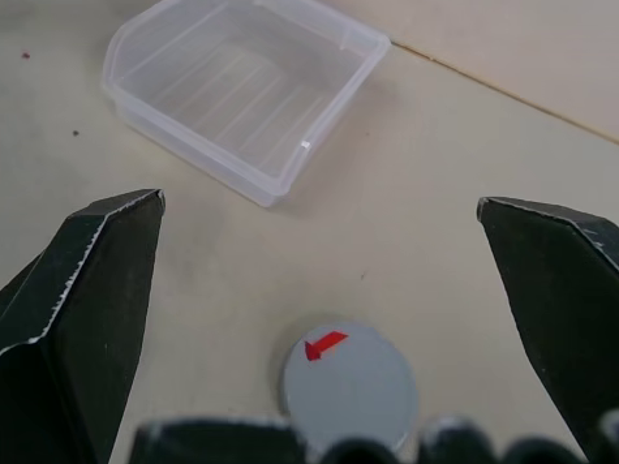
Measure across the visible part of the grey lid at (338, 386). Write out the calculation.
Physical size ≈ 4.8 cm
Edges: (280, 389), (414, 384)
Size in the image = sqrt((414 - 280)^2 + (389 - 384)^2) = 134 px
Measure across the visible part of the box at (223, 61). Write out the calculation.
Physical size ≈ 11.6 cm
Edges: (143, 13), (332, 126)
Size in the image = sqrt((332 - 143)^2 + (126 - 13)^2) = 220 px
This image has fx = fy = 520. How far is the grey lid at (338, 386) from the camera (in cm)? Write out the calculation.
Distance = focal length * physical size / size in the image = 520 * 4.8 / 134 = 18.6 cm
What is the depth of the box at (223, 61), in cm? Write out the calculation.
Distance = focal length * physical size / size in the image = 520 * 11.6 / 220 = 27.4 cm
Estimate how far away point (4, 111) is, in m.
0.227
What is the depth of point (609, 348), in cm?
6.7
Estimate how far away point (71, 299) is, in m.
0.062
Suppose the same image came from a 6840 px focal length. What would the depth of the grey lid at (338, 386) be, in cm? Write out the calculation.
Distance = focal length * physical size / size in the image = 6840 * 4.8 / 134 = 245.0 cm
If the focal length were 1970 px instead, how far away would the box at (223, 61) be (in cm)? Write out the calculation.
Distance = focal length * physical size / size in the image = 1970 * 11.6 / 220 = 103.9 cm
